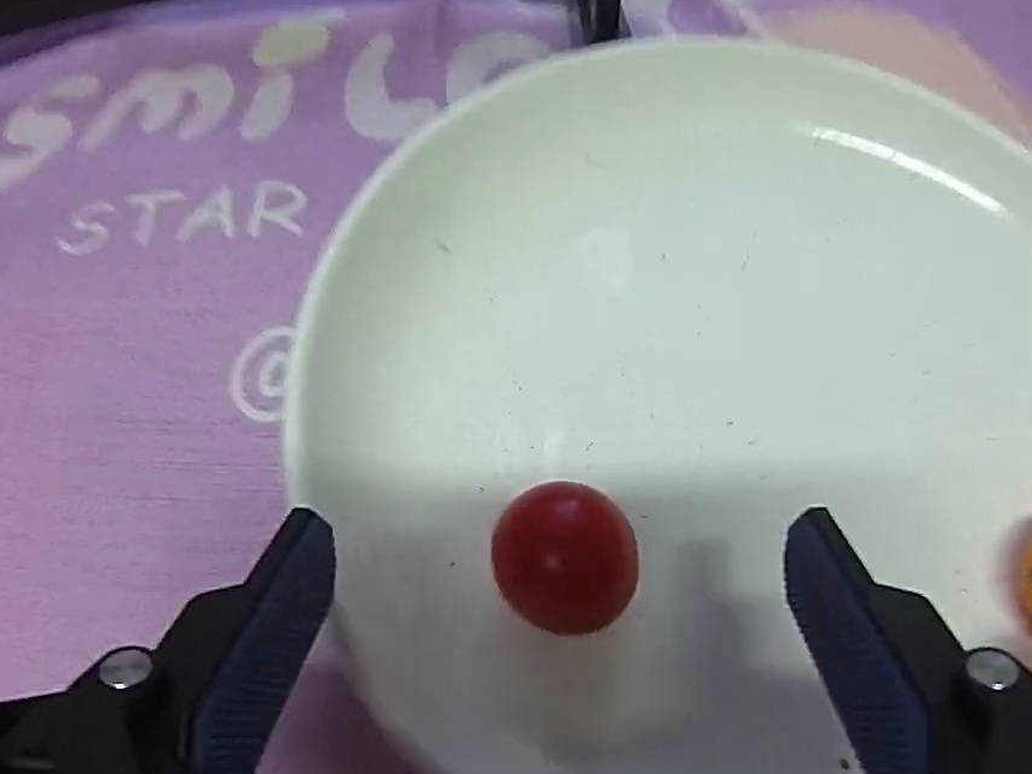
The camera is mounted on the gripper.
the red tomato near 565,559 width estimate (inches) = 1.1
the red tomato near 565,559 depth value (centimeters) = 13.5
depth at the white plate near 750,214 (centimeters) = 22.3
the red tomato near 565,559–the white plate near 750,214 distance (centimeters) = 13.2
